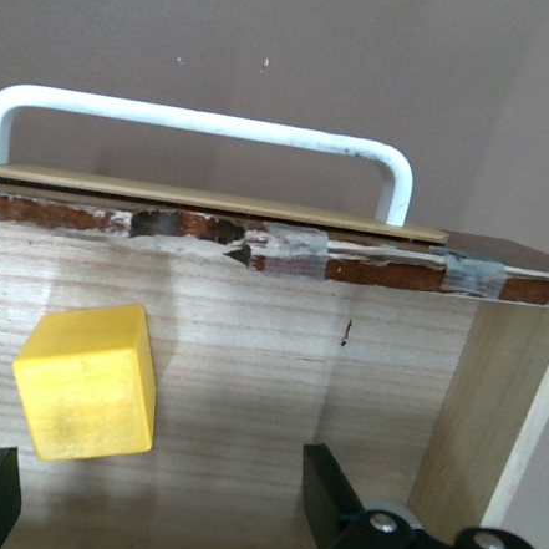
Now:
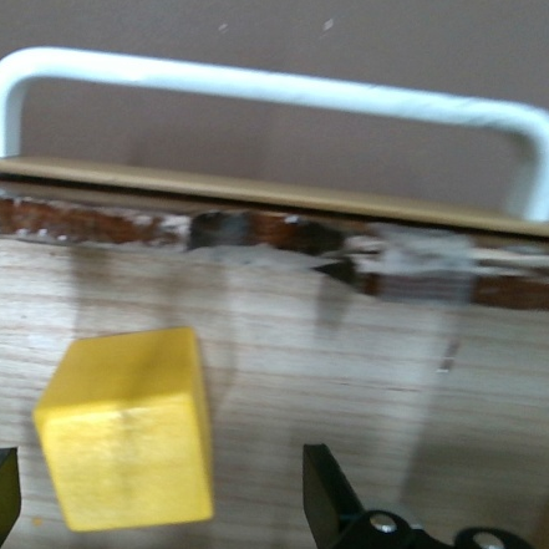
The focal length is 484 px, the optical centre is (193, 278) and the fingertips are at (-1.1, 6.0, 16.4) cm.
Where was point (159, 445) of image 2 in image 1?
[110, 389]
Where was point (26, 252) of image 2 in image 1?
[9, 240]
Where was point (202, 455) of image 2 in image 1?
[144, 397]
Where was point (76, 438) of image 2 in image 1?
[46, 383]
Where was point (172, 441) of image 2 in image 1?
[121, 386]
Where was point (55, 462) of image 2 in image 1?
[29, 403]
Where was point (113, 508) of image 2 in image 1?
[74, 441]
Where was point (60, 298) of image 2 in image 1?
[35, 278]
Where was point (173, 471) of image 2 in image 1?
[121, 410]
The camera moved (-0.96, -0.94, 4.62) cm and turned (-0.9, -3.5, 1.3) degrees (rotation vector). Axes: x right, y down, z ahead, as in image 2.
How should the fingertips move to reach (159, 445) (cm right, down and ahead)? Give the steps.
Same point in image 1: (110, 389)
Lens distortion: small
Without the rotation = (110, 389) rotated by (0.9, 3.5, -1.3) degrees = (143, 382)
Parallax in y = 382 − 445 = -63 px
Pixels from centre = 382 − 278 = 104 px
Depth = (focal length × move down − pixels from centre × move ahead) / parallax = (484 × (-0.94) − 104 × 4.62) / (-63) = (-454.96 − 480.48) / (-63) = -935.44 / (-63) = 14.8 cm
Right of the camera = (x − centre x) × depth / focal length = (159 − 193) × 14.8 / 484 = -1.0 cm
Down from the camera = (y − centre y) × depth / focal length = (445 − 278) × 14.8 / 484 = 5.1 cm
From the fingertips = (right, down, depth) − fingertips = (-1.0, 5.1, 14.8) − (-1.1, 6.0, 16.4) = (0.1, -0.9, -1.6) cm
Would the fingertips close on that exact spot? yes
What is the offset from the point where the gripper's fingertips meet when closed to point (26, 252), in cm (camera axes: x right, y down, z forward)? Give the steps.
Same point in image 1: (9, 240)
Lens distortion: small, but the shift is too small to rely on once the turn is undone
Depth ≈ 17.7 cm
Right of the camera = (x − centre x) × depth / focal length = (26 − 193) × 17.7 / 484 = -6.1 cm
Down from the camera = (y − centre y) × depth / focal length = (252 − 278) × 17.7 / 484 = -1.0 cm
From the fingertips = (right, down, depth) − fingertips = (-6.1, -1.0, 17.7) − (-1.1, 6.0, 16.4) = (-5.0, -7.0, 1.3) cm
Would the fingertips close on that exact spot? no
